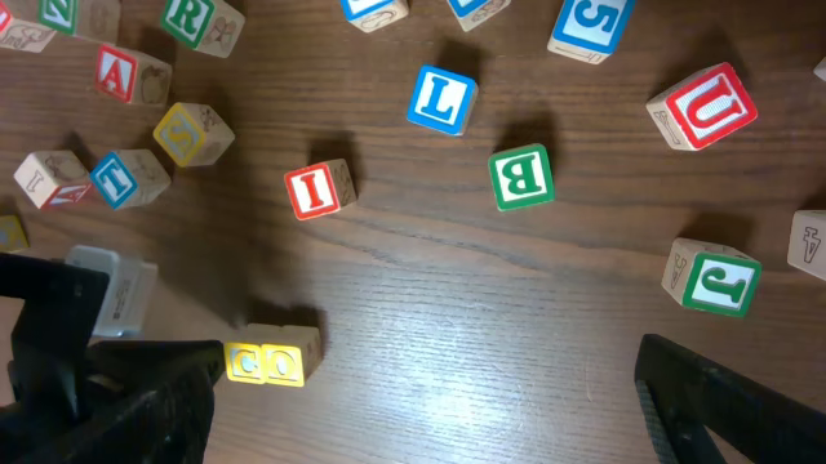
Relative to the end effector, the green-lettered cube at 520,165 falls on the right.
Centering the claw on the white blue-L cube at 443,101 means moving it 0.017 m right and 0.041 m up.
The gripper's remaining advance to be level with the white blue-L cube at 443,101 is 0.157 m.
Projected onto the approach axis, the distance from the fingertips to the green-lettered cube at 520,165 comes to 0.141 m.
